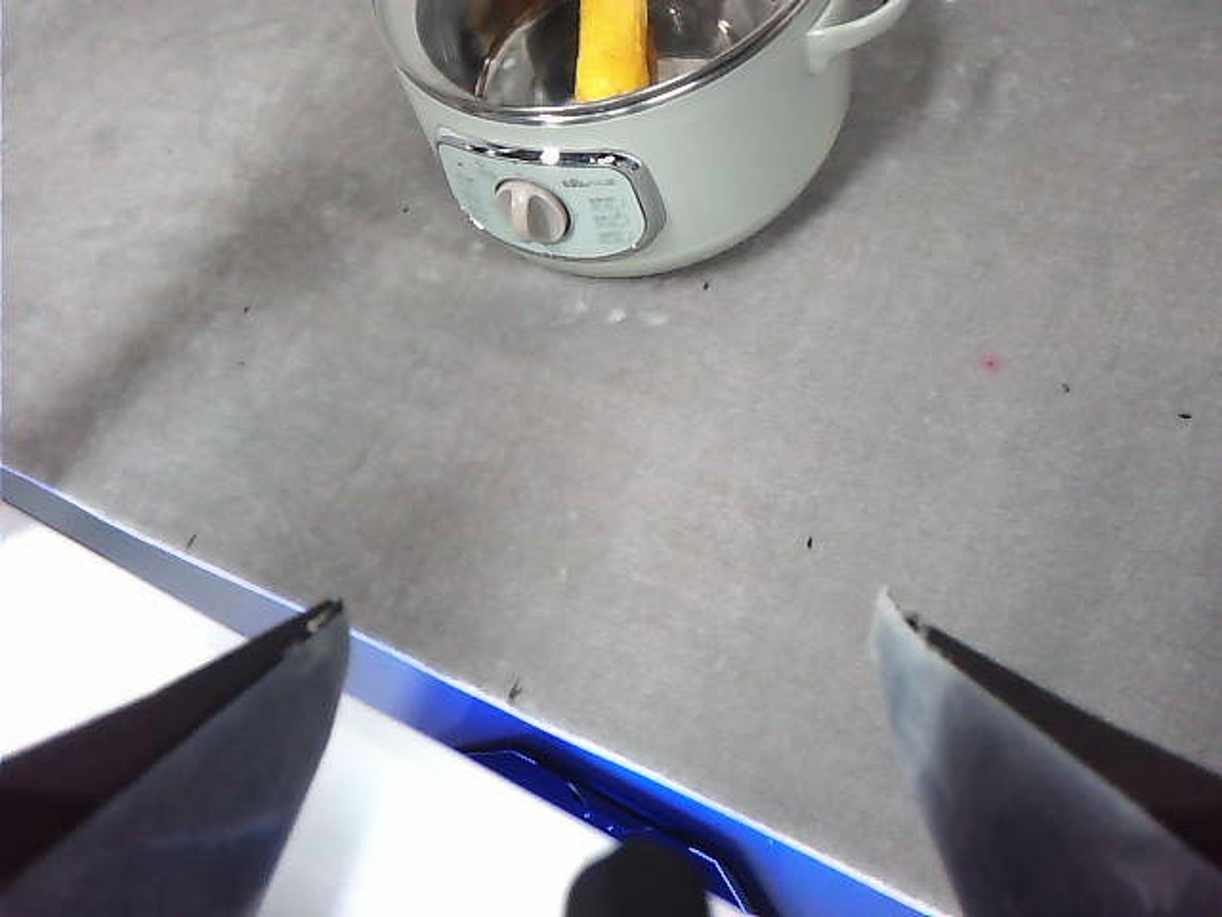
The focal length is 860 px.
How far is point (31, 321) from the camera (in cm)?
58.7
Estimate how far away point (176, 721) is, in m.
0.089
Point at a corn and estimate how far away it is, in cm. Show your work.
Pixel: (613, 44)
Endpoints: (579, 51), (653, 51)
Span in the image = 653 - 579 = 74 px
Actual span: about 4.4 cm
Depth = focal length * actual span / span in the image = 860 * 4.4 / 74 = 51.1 cm
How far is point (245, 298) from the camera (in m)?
0.558
